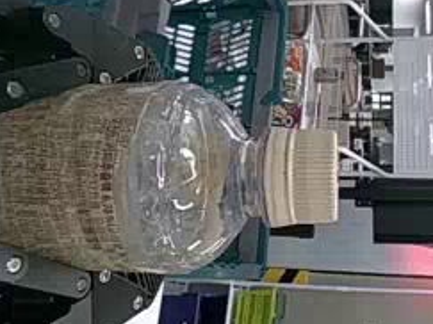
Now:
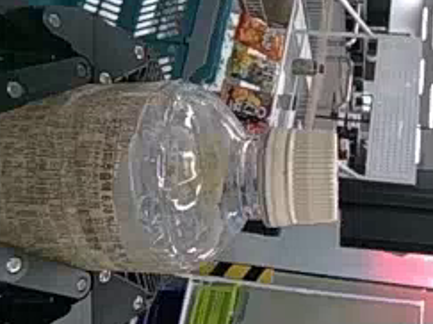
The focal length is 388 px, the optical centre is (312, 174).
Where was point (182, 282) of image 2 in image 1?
[225, 288]
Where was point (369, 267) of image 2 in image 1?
[401, 262]
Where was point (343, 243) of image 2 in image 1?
[376, 239]
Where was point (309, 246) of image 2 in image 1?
[340, 246]
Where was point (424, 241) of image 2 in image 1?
out of view
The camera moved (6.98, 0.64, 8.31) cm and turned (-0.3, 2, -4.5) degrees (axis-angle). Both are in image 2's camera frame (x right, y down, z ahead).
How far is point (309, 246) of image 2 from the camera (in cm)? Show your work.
Match in image 1: (340, 246)
Lens distortion: small
Without the rotation = (340, 246) rotated by (0.3, -2, 4.5) degrees = (321, 245)
Parallax in x = 321 - 309 = 12 px
Pixels from centre = 321 - 312 = 9 px
Depth = (focal length · move right - pixels from centre · move ahead) / parallax = (388 · 6.98 - 9 · 8.31) / 12 = (2708.24 - 74.79) / 12 = 2633.45 / 12 = 219.5 cm
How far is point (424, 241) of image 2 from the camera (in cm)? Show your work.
Match in image 1: out of view, so can't triangulate
Depth by eye ≈ 147.4 cm
